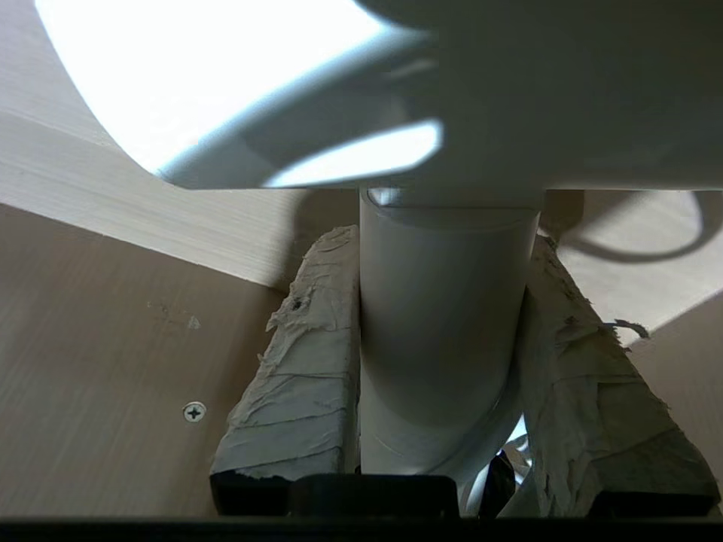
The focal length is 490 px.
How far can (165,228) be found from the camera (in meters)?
0.245

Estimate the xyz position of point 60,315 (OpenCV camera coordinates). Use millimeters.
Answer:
(-134, 20, 223)

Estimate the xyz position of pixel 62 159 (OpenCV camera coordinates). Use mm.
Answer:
(-130, -49, 218)

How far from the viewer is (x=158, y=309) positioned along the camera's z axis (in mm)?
241

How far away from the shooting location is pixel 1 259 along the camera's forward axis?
22.8cm

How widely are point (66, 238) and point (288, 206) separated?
114 millimetres

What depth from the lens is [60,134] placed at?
0.680 ft

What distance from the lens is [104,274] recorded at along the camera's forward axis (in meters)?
0.241

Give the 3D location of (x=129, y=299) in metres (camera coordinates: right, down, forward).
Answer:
(-0.111, 0.013, 0.239)

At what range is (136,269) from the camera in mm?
248

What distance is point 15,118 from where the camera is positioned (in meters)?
0.204

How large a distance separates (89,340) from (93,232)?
2.32 inches

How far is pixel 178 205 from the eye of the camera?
0.231m

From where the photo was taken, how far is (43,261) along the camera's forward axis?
9.22 inches
